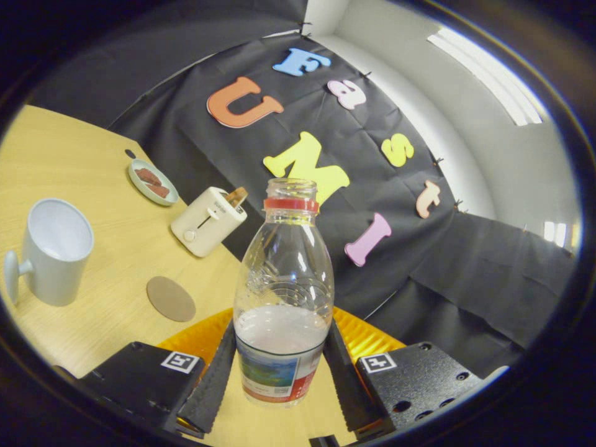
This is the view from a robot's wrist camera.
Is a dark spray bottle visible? no
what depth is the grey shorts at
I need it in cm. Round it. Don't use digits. grey shorts not found
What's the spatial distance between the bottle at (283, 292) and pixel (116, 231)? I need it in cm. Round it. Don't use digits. thirty-five centimetres
